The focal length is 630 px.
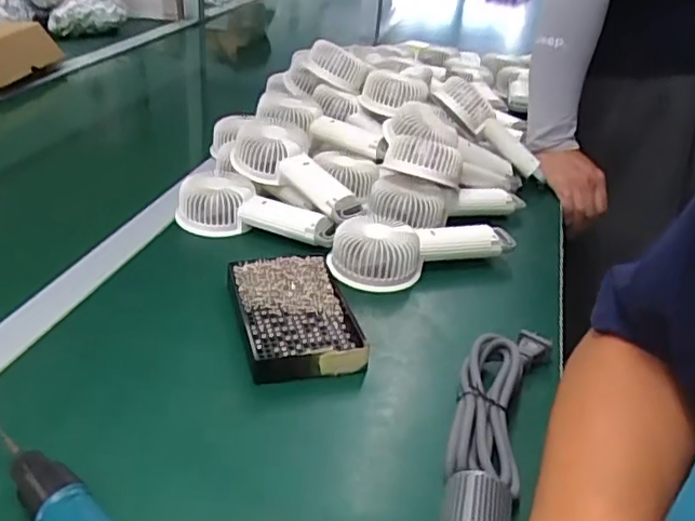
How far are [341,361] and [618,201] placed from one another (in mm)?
602

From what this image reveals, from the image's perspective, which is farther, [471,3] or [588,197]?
[471,3]

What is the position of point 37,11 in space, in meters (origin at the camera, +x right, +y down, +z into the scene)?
(-0.592, -0.476, 1.168)

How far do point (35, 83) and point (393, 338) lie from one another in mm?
792

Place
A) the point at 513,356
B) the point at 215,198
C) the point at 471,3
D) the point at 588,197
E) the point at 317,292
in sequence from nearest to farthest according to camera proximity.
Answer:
the point at 513,356, the point at 317,292, the point at 215,198, the point at 588,197, the point at 471,3

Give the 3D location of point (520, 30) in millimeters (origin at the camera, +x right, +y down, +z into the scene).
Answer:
(667, -890, 2504)

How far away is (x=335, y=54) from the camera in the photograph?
32.56 inches

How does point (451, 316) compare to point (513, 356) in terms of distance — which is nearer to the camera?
point (513, 356)

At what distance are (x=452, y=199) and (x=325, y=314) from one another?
24.4 cm

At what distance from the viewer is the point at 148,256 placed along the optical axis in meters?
0.608

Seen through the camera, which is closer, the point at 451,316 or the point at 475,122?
the point at 451,316

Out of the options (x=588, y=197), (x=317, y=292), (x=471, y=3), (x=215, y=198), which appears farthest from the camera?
(x=471, y=3)

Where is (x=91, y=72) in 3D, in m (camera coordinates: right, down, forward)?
(-0.527, -0.386, 1.267)

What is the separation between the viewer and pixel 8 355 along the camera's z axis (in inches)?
18.71

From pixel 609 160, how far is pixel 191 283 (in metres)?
0.600

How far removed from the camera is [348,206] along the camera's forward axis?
64.4 cm

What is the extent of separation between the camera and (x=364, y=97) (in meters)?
0.796

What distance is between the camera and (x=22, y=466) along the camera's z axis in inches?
14.03

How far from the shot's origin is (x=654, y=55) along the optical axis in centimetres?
85.1

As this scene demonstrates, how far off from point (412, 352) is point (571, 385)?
6.24 inches

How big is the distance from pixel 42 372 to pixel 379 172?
1.332ft

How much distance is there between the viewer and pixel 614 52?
2.666 ft

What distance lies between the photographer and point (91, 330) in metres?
0.497
